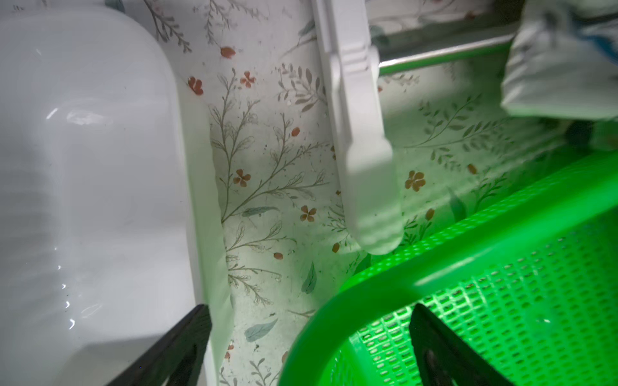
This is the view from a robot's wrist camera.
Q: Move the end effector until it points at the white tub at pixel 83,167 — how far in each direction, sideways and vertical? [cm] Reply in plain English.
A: Approximately 18.4 centimetres to the left and 2.6 centimetres up.
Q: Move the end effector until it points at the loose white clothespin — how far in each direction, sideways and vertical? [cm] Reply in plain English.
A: Approximately 3.3 centimetres to the right and 5.2 centimetres up.
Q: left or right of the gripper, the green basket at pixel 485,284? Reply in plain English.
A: Hmm, right.
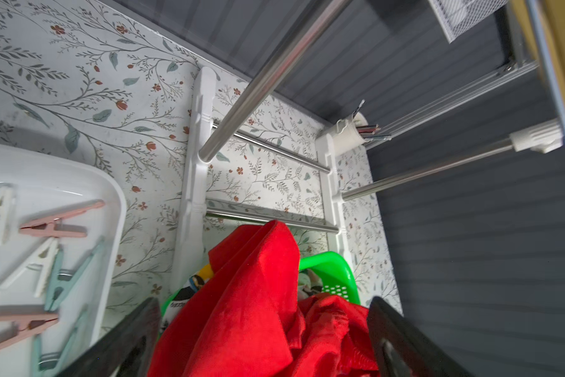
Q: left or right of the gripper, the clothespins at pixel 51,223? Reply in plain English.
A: Hmm, left.
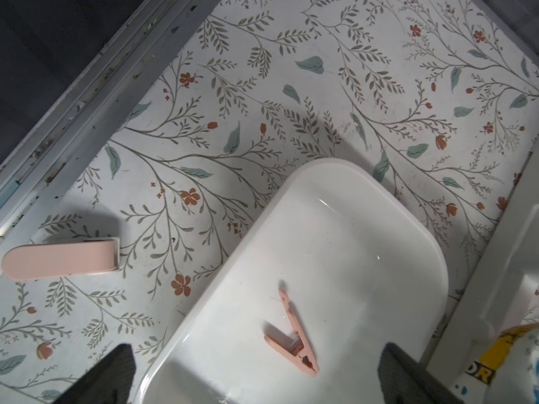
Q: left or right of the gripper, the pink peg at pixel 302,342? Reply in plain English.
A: Hmm, right.
